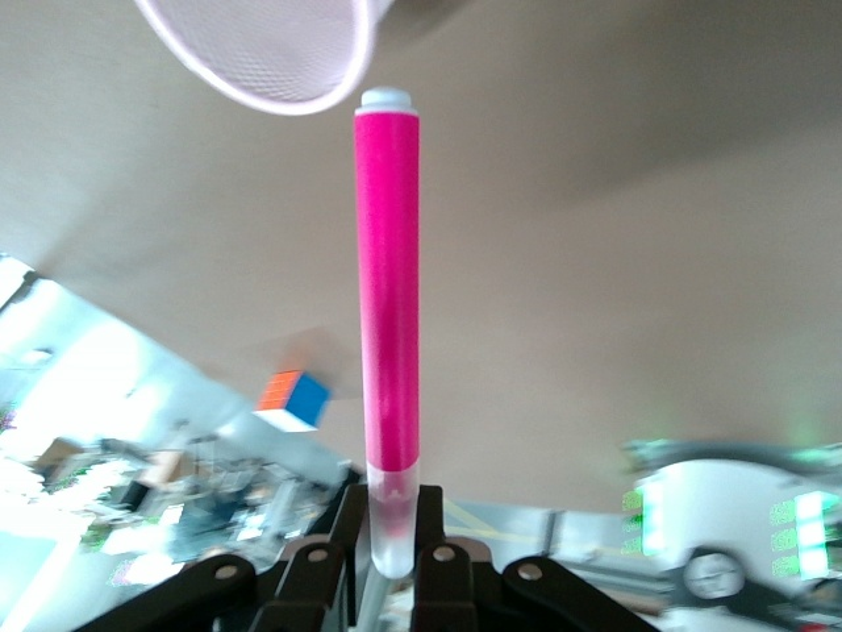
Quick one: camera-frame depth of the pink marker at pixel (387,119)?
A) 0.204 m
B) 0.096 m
B
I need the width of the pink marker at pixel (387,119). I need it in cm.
1.3 cm.
